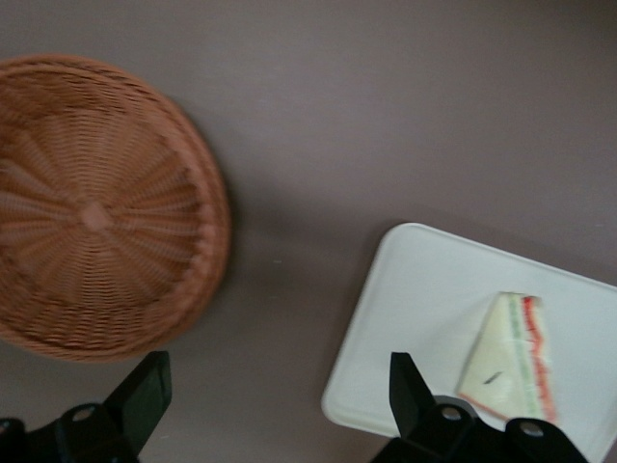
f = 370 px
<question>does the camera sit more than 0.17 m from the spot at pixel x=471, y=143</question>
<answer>yes</answer>
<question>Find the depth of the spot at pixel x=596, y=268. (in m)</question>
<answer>Close to 0.43 m.</answer>
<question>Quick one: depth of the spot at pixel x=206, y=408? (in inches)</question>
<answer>Close to 18 in.</answer>
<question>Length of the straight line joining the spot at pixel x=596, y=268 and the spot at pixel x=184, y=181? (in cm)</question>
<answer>Straight line: 47 cm.</answer>
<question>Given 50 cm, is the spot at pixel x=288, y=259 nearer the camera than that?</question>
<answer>yes</answer>
